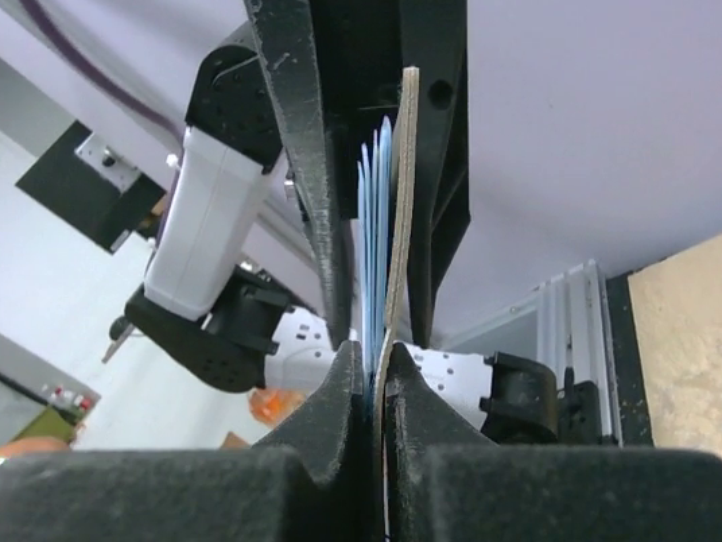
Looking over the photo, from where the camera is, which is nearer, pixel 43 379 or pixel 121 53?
pixel 121 53

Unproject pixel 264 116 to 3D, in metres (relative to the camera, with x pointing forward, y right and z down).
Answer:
(0.303, -0.054, -0.087)

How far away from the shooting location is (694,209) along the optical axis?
1.959 ft

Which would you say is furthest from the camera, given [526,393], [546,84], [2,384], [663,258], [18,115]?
[18,115]

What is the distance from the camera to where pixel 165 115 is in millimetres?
705

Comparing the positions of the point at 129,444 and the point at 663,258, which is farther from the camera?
the point at 129,444

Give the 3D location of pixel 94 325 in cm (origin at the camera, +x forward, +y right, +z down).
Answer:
(262.8, -131.1, 27.0)

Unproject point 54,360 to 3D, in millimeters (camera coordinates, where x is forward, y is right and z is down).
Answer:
(2466, -1421, 417)

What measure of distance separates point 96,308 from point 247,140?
105.11 inches

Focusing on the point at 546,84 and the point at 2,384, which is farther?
the point at 2,384

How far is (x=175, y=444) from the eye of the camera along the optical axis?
260.8cm

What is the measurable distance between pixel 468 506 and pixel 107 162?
124.6cm

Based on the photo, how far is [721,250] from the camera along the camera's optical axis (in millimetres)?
559

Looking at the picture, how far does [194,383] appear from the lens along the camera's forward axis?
2.775 meters

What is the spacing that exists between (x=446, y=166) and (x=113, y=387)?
8.938ft

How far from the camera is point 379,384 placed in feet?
0.356

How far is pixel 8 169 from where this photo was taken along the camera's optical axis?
2.705 meters

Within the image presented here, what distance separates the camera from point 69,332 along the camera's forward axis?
255.4cm

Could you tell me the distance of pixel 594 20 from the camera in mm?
508

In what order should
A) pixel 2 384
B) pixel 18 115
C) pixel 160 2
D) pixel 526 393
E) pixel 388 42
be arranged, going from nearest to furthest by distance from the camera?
pixel 388 42
pixel 526 393
pixel 160 2
pixel 2 384
pixel 18 115

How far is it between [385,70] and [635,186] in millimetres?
517

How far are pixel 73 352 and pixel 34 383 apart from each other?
0.206 metres

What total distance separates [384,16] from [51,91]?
0.999 meters
